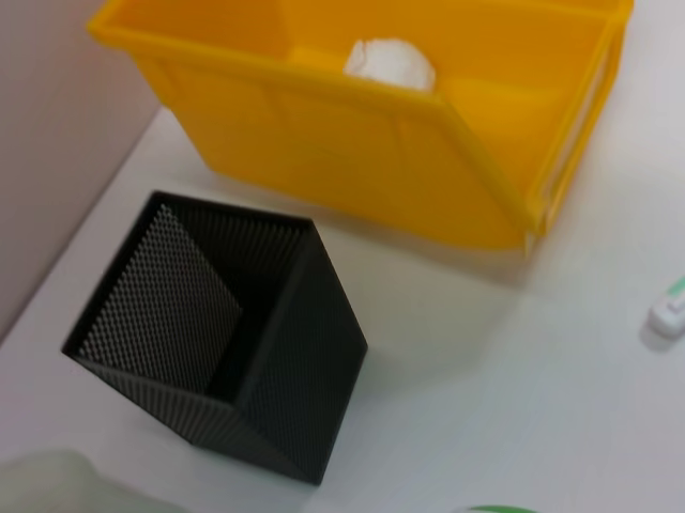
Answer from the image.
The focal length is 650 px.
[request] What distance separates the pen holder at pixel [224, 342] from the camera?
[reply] around 32.8 cm
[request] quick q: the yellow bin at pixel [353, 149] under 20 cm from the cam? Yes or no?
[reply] no
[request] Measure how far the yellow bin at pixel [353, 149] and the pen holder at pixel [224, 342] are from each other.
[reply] around 11.6 cm
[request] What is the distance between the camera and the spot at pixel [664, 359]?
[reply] around 29.0 cm
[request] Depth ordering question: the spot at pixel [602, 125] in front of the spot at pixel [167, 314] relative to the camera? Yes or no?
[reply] no
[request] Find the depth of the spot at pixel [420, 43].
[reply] around 39.6 cm
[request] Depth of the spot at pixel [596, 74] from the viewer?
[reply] around 31.3 cm
